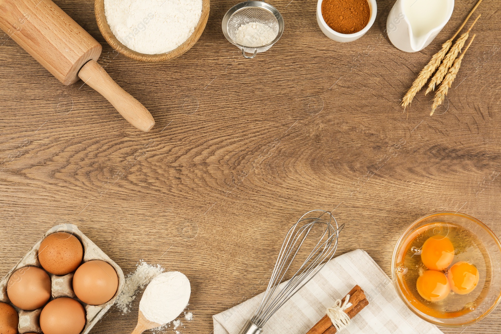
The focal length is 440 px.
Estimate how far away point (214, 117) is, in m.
0.475
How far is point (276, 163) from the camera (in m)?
0.472
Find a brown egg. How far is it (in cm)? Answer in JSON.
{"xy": [95, 282], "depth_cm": 40.7}
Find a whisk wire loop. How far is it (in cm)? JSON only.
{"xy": [306, 266], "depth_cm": 47.0}
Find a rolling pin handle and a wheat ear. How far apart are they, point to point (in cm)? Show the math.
Rolling pin handle: at (116, 96), depth ≈ 44.4 cm
Wheat ear: at (449, 79), depth ≈ 46.6 cm
Difference in the image plane ≈ 34.7 cm
Depth difference = 46.6 − 44.4 = 2.2 cm
Total distance = √(difference in the image plane² + depth difference²) = √(34.7² + 2.2²) = 34.8 cm
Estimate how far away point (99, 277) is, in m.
0.409
